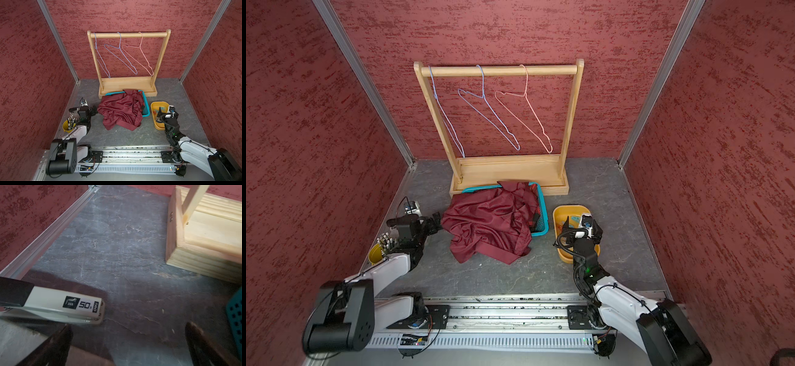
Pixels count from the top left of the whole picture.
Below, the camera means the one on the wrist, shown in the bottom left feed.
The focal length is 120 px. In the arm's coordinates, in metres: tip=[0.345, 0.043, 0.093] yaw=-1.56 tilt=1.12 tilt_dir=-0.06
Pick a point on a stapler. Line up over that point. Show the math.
Stapler: at (64, 305)
Where the gripper would land: (120, 339)
Gap right in the picture ≈ -0.070 m
Gap up in the picture ≈ 0.028 m
Picture right, in the arm's axes = (cos(yaw), sin(yaw)) = (cos(-1.56), sin(-1.56)) = (0.011, -1.000)
Picture up, in the arm's axes = (-sin(yaw), cos(yaw)) = (1.000, 0.011)
Move = gap right × picture right + gap up × picture up = -0.070 × (0.011, -1.000) + 0.028 × (1.000, 0.011) = (0.027, 0.070) m
Goal = tip + move = (0.345, 0.043) + (0.027, 0.070) = (0.372, 0.113) m
Distance to move = √(0.027² + 0.070²) = 0.075 m
Lined up already (within 0.02 m)? 0.075 ≥ 0.02, so no
